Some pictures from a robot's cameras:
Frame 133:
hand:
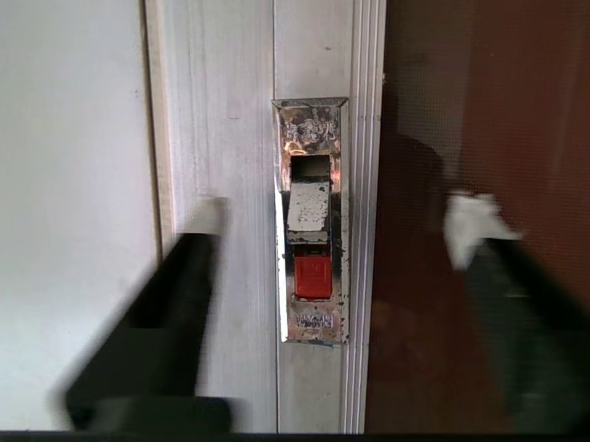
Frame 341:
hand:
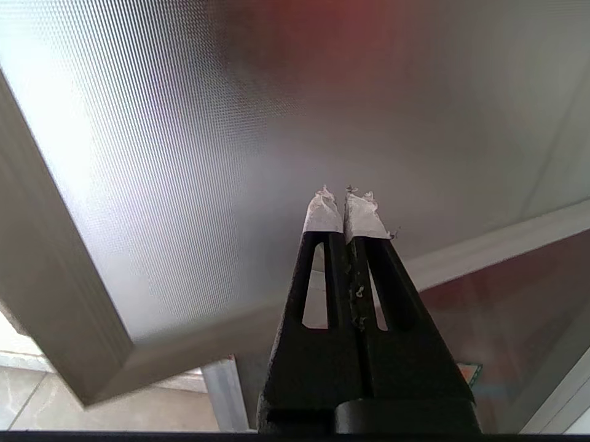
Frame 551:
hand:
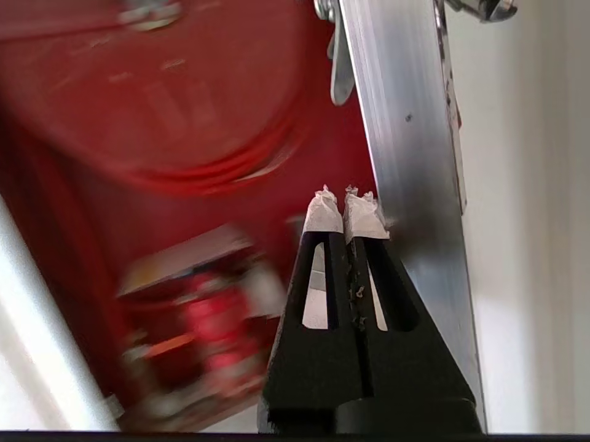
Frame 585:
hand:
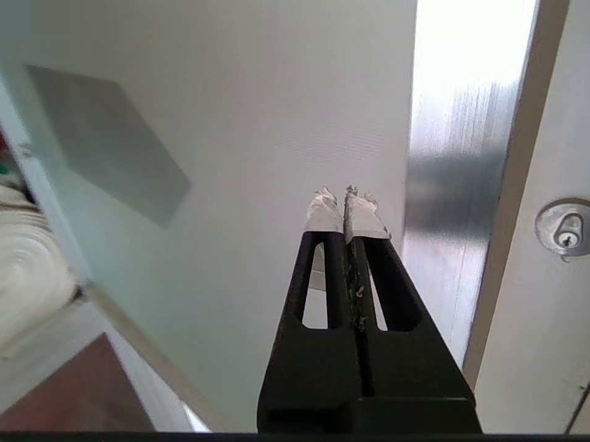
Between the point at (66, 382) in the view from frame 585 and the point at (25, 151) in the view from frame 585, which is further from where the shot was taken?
Probably the point at (66, 382) in the view from frame 585.
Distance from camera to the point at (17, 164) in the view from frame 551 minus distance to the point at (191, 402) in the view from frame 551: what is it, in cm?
Estimated -18.3 centimetres.
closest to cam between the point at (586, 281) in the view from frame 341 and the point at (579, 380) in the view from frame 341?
Should be the point at (586, 281) in the view from frame 341.
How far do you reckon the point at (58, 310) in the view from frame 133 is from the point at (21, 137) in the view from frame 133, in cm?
About 17.3 centimetres.
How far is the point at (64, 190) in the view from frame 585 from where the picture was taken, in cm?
51.8 centimetres.
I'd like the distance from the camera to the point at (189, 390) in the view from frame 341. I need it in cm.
About 120.2 centimetres from the camera.
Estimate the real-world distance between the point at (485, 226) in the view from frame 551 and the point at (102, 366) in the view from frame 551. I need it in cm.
Somewhere around 65.9 centimetres.
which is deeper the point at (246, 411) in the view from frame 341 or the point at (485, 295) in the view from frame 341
That's the point at (246, 411) in the view from frame 341.
